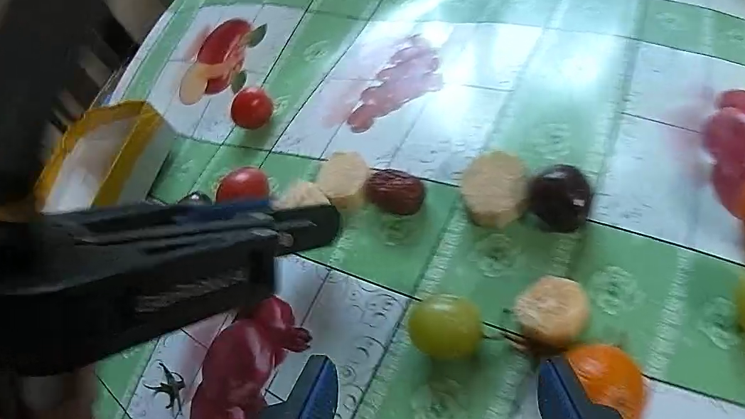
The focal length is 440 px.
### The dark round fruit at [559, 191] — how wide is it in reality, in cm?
about 2.6 cm

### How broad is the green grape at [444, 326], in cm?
about 2.8 cm

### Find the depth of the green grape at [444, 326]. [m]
about 0.159 m

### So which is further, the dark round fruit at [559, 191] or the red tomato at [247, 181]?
the red tomato

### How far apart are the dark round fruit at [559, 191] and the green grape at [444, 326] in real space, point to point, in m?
about 0.070 m

